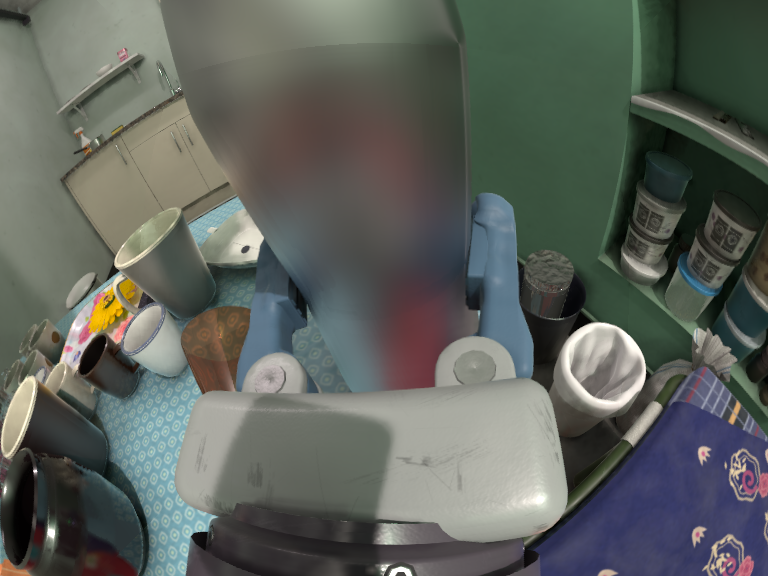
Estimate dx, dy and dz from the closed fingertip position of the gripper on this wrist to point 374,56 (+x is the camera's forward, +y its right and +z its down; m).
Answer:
(-0.082, -0.001, -0.014)

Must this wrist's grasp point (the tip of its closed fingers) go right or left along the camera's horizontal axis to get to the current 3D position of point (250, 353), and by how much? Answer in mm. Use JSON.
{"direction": "left", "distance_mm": 38}

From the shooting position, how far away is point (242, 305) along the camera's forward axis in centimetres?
27.5

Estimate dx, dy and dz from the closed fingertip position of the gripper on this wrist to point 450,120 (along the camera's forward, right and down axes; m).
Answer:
(-0.065, 0.014, -0.011)

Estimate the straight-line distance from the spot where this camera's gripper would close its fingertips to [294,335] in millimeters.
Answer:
148

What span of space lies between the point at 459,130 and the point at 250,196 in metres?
0.048

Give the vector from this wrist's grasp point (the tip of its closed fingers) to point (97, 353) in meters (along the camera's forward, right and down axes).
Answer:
(0.094, -0.287, 0.088)

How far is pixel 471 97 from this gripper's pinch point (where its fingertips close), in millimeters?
805

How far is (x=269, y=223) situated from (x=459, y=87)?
0.051m

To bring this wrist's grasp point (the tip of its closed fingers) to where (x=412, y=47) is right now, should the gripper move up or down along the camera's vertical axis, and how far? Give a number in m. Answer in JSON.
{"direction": "up", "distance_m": 0.017}

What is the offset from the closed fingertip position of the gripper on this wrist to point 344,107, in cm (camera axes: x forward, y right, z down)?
(-7.7, -0.6, -0.7)

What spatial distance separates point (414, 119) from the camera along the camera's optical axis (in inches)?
1.97

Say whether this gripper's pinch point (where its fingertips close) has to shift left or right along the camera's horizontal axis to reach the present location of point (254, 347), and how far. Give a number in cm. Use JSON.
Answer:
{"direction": "left", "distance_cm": 3.7}

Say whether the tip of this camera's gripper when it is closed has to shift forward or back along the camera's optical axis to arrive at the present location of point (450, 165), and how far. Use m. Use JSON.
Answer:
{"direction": "back", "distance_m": 0.058}

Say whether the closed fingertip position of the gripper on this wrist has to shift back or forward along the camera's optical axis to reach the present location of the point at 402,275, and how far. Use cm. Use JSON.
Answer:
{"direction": "back", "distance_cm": 4.5}

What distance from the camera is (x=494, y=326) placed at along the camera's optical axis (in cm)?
7.3

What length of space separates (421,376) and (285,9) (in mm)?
112

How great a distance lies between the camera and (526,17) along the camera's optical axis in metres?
0.412

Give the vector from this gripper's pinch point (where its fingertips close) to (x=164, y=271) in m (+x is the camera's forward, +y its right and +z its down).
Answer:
(0.104, -0.191, 0.008)

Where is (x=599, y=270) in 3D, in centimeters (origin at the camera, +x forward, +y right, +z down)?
(61.9, 51.3, -4.2)
